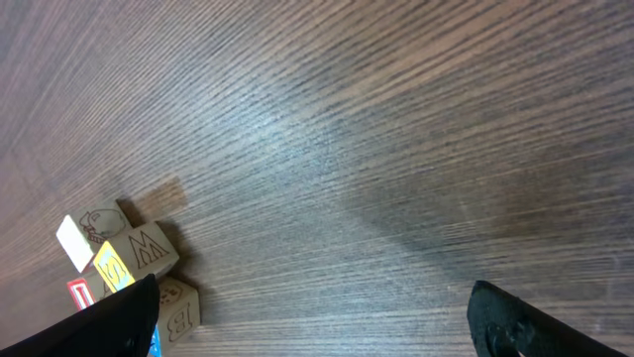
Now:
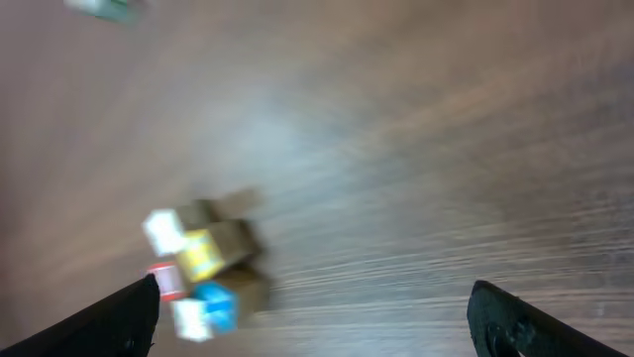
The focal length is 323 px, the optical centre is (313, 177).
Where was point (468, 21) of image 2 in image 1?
out of view
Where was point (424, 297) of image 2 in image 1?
[382, 310]
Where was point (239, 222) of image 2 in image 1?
[162, 225]
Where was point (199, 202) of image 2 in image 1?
[114, 204]
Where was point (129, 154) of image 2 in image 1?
[33, 146]
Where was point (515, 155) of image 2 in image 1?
[490, 130]
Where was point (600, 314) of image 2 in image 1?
[597, 331]
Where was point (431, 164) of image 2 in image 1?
[383, 146]
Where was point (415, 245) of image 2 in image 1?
[369, 249]
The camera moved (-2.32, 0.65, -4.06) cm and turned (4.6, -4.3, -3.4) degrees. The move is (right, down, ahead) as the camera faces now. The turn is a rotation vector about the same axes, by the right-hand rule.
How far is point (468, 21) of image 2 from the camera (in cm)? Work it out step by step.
Match in image 1: out of view, so can't triangulate
Estimated depth: about 14.4 cm
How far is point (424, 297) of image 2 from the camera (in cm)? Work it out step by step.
Match in image 1: (382, 310)
Lens distortion: small
Without the rotation = (382, 310) rotated by (-4.6, 4.3, 3.4) degrees = (402, 349)
Disparity in y = 349 - 297 = 52 px
Pixels from centre = 349 - 177 = 172 px
Depth = (focal length * move down - pixels from centre * move ahead) / disparity = (323 * 0.65 - 172 * (-4.06)) / 52 = (209.95 - (-698.32)) / 52 = 908.27 / 52 = 17.5 cm
